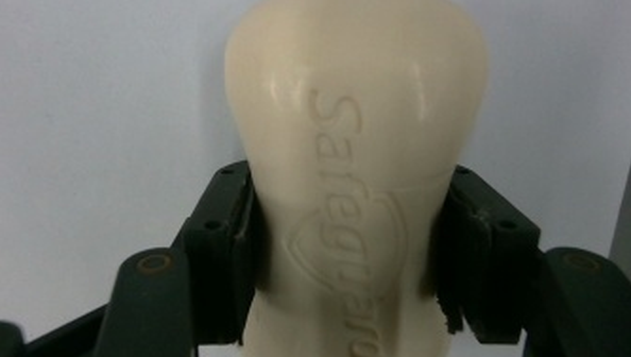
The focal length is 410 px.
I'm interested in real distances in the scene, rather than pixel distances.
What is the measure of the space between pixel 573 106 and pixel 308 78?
0.233 feet

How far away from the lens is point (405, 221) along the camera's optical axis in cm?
7.6

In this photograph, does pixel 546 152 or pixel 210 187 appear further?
pixel 546 152

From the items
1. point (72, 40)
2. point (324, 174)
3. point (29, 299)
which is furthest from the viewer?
point (29, 299)

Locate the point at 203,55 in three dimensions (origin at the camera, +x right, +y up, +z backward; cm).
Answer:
(-2.7, 2.9, -9.6)

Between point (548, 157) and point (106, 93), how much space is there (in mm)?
111

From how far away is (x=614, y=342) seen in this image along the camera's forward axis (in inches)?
2.08

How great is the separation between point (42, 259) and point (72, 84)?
0.050m

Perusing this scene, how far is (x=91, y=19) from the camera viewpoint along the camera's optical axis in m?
0.094

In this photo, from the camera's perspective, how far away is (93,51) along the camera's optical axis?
0.314ft

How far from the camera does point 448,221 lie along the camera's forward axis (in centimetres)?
8.4

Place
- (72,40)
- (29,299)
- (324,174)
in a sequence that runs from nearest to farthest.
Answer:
(324,174), (72,40), (29,299)

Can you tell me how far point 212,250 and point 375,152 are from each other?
0.033m

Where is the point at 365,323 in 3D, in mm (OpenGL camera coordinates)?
(10, -28, -80)

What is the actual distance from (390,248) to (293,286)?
0.066ft

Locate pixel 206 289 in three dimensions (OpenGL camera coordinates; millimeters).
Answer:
(-19, -19, -72)

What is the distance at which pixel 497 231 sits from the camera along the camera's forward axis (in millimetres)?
70

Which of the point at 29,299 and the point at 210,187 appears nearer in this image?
the point at 210,187

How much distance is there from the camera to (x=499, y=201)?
0.259 feet

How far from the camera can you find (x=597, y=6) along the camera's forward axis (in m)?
0.093

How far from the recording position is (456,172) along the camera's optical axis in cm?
10.2

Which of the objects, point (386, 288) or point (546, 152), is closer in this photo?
point (386, 288)

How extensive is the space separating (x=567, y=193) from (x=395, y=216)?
2.34 inches
